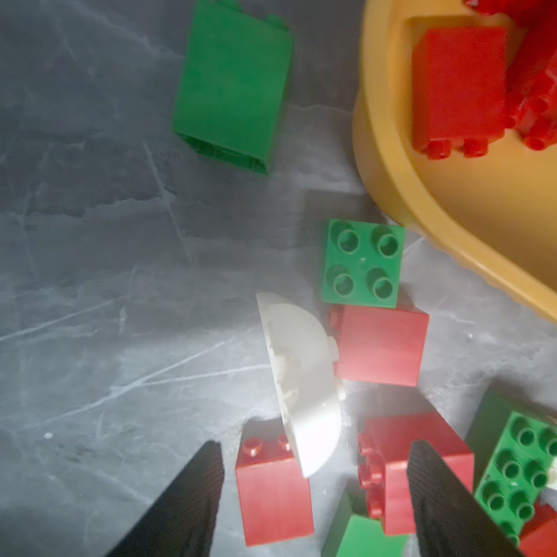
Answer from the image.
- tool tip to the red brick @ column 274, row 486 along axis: 0.024 m
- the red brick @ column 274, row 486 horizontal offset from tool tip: 0.020 m left
